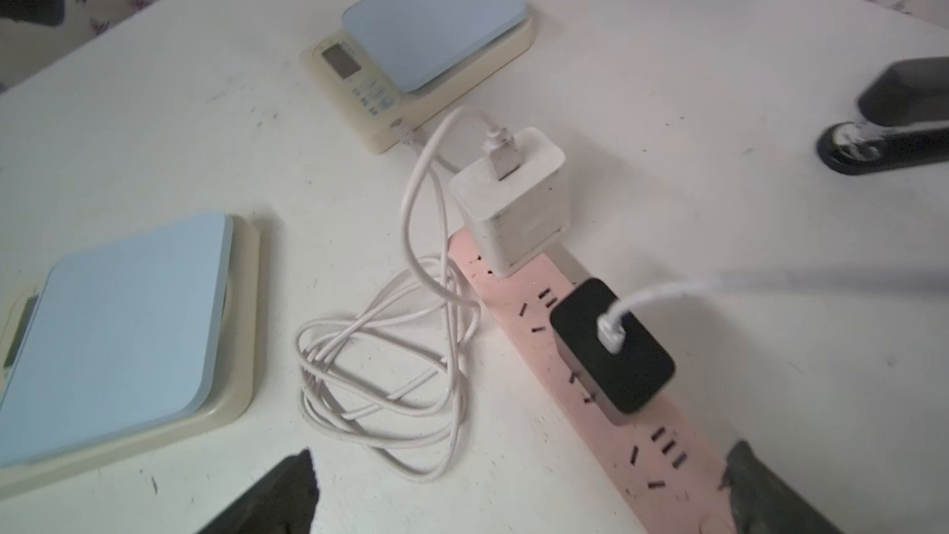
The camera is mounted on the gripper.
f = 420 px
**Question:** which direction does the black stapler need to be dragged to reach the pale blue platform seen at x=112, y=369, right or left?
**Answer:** Left

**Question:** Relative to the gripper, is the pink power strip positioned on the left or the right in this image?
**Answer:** Right

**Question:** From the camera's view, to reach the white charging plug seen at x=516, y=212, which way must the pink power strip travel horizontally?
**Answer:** Left

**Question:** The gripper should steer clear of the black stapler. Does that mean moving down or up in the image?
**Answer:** Down

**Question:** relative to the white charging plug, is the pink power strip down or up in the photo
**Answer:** Down

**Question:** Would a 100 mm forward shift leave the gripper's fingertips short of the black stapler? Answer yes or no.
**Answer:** Yes

